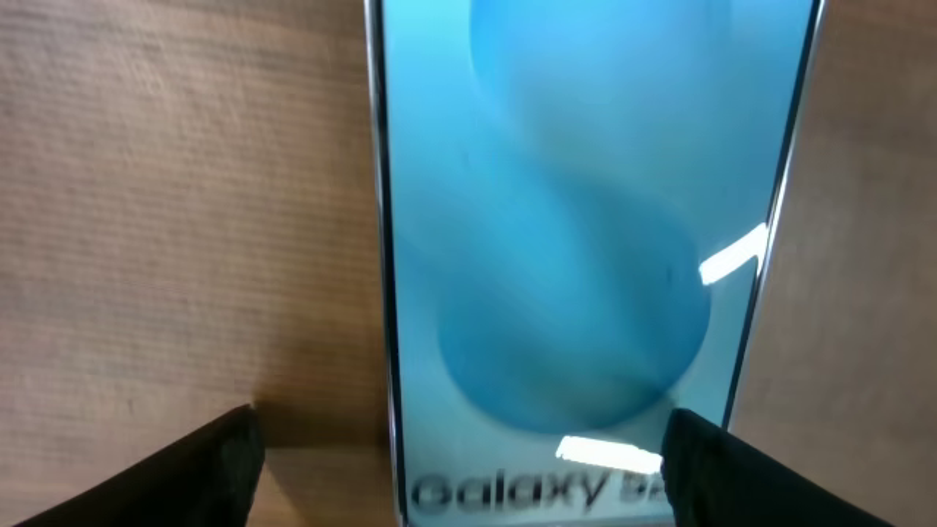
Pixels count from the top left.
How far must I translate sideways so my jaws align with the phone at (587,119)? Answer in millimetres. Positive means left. -19
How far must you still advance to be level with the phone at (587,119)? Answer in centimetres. 0.5
